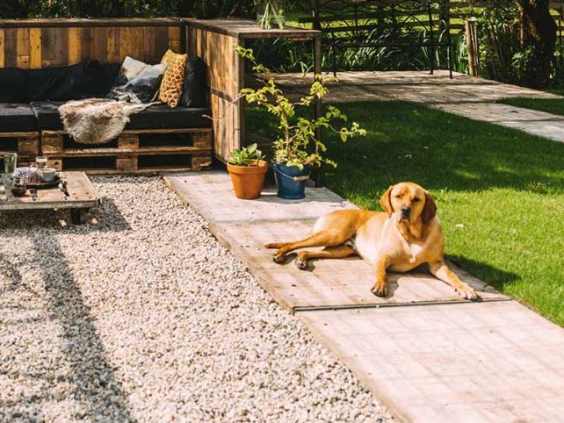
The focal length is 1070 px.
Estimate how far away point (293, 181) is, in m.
7.85
